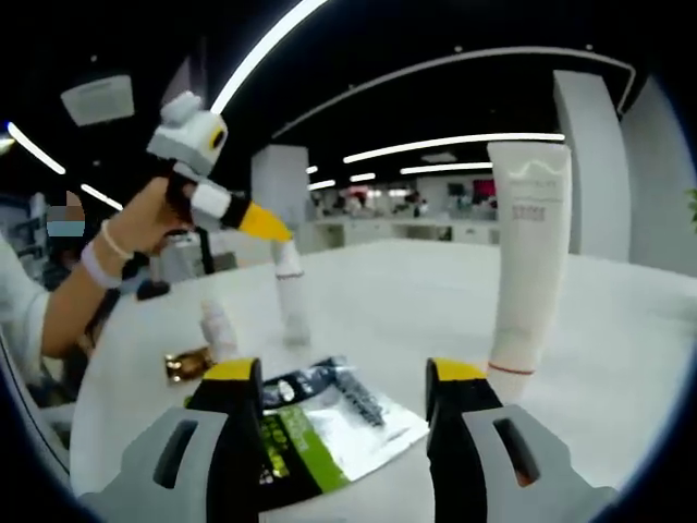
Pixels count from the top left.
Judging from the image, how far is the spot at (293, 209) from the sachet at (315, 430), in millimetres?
4600 millimetres
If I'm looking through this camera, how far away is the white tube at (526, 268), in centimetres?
11.1 centimetres
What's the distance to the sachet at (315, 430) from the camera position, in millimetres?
125 millimetres
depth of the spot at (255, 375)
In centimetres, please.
8.6 centimetres
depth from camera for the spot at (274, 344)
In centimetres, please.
24.7 centimetres
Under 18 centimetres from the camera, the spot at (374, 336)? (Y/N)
N
